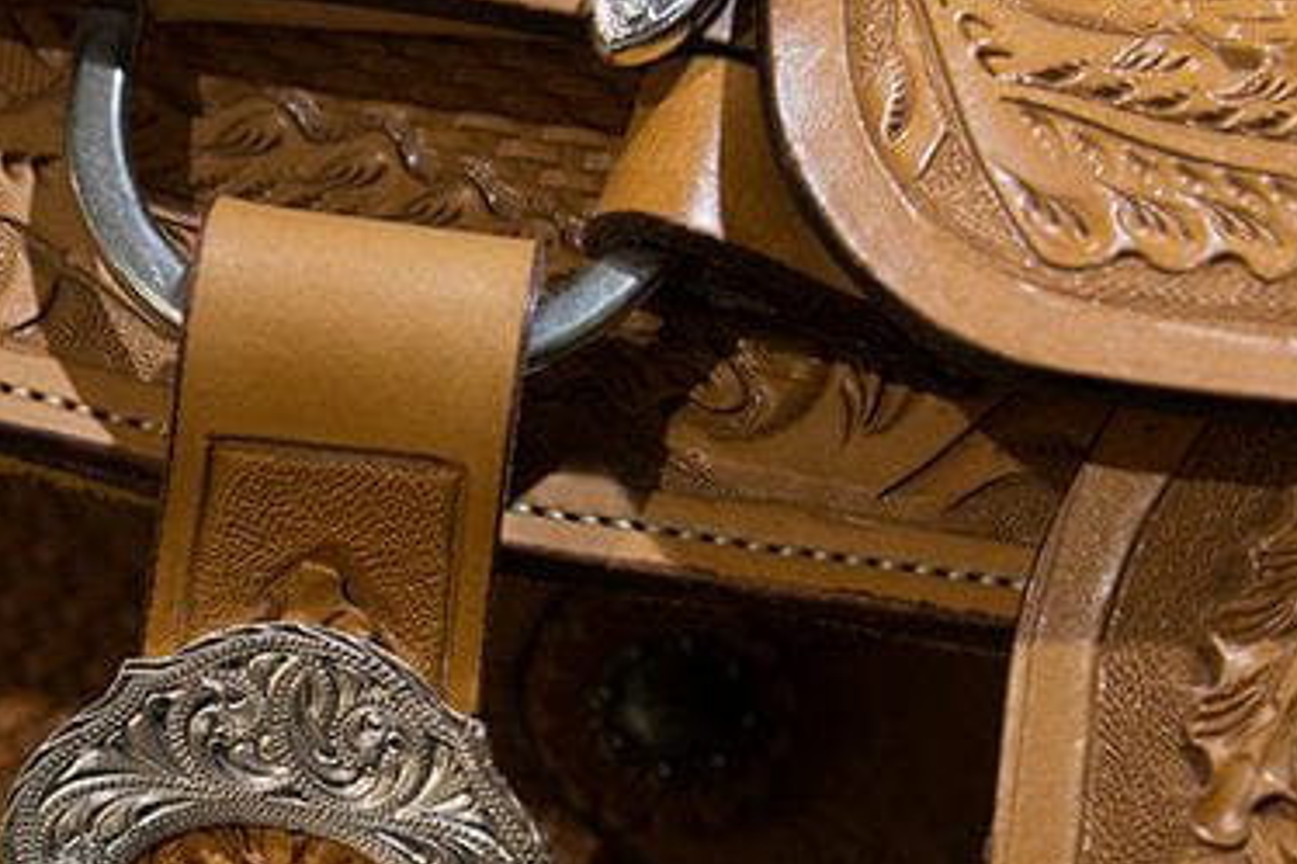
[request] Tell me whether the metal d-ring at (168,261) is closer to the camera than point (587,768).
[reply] yep
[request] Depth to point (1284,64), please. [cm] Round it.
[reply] 45 cm
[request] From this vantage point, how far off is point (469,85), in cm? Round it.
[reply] 49 cm
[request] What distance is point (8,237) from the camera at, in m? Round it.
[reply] 0.49 m
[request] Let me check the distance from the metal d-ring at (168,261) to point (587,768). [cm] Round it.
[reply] 12 cm
